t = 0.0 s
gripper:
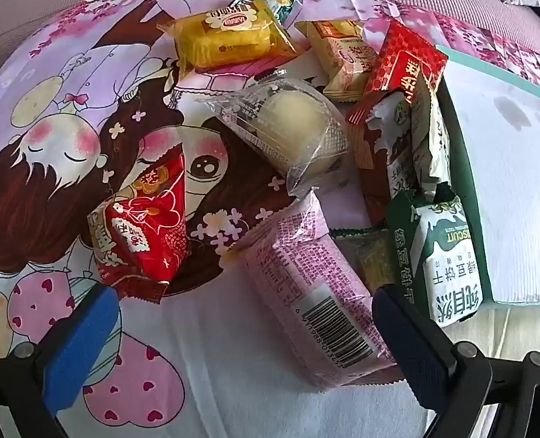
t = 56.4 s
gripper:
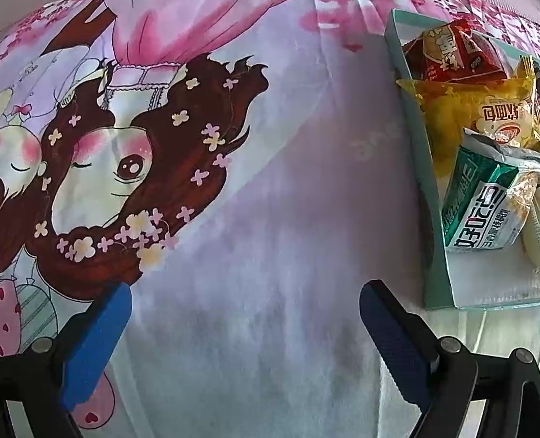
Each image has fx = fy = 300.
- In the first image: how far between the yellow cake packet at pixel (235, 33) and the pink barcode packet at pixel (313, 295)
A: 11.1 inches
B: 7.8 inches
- B
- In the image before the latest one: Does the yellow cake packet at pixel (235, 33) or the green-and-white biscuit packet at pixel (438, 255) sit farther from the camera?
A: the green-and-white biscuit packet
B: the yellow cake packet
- B
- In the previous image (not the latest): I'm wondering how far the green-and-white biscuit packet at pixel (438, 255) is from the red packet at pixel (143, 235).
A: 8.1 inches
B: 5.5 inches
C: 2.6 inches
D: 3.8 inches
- B
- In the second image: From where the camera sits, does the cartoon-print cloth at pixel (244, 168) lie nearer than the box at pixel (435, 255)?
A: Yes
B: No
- B
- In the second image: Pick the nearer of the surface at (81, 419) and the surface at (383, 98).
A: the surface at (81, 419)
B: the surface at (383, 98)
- A
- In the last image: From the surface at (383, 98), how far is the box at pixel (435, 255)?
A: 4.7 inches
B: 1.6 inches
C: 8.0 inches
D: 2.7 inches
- A
